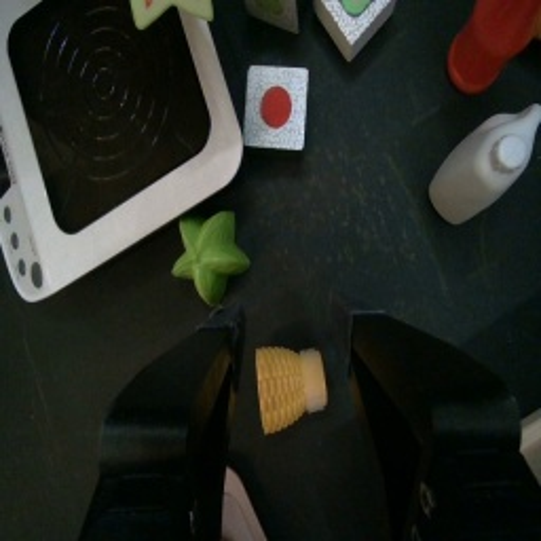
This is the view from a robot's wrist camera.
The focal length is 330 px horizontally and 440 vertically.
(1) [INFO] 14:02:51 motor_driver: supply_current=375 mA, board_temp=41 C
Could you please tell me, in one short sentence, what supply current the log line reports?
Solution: The log line reports a supply current of 375 mA.
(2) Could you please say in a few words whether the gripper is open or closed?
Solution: The gripper is open.
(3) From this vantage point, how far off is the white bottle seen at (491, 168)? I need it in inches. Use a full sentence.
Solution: The z-distance from the camera to the white bottle seen at (491, 168) is 6.4 in.
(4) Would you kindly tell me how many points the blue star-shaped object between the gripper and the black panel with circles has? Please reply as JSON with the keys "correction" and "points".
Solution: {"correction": "The star-shaped object is green, not blue.", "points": 5}
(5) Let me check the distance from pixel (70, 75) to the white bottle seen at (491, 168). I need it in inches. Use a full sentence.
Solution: Taking depth into account, pixel (70, 75) and the white bottle seen at (491, 168) are 10.3 in apart.
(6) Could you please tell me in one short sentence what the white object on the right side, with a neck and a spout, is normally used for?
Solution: A bottle like that is normally used for holding and pouring out a liquid.
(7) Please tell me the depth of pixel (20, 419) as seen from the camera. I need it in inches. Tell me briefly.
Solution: The distance between the lens and pixel (20, 419) is 10.0 in.
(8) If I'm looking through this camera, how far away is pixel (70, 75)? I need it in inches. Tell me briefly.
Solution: In camera coordinates, pixel (70, 75) has a depth of 8.9 in.
